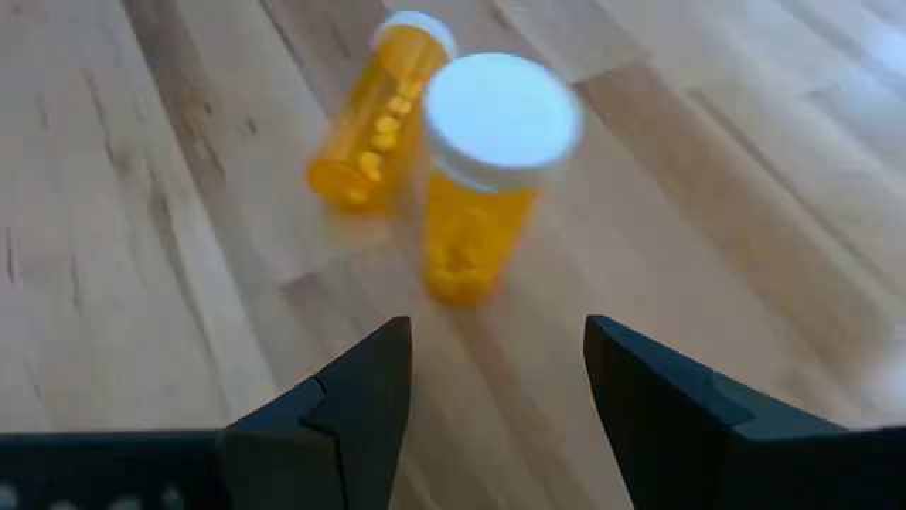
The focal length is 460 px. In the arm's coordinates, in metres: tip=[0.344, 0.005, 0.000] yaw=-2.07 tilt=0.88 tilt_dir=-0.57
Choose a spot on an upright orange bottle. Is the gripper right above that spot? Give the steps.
Upright orange bottle: pixel (482, 179)
Where the gripper would land: (498, 352)
Error right in the picture ≈ -0.011 m
Error up in the picture ≈ 0.011 m
Picture right, in the arm's axes = (cos(yaw), sin(yaw)) = (cos(-2.07), sin(-2.07)) = (-0.479, -0.878)
Picture up, in the arm's axes = (-sin(yaw), cos(yaw)) = (0.878, -0.479)
Move = error right × picture right + error up × picture up = -0.011 × (-0.479, -0.878) + 0.011 × (0.878, -0.479) = (0.015, 0.004) m
Target = tip + move = (0.344, 0.005) + (0.015, 0.004) = (0.359, 0.009) m
Length of the move = √(0.015² + 0.004²) = 0.016 m
Lined up (within 0.02 m)? 0.016 < 0.02, so yes
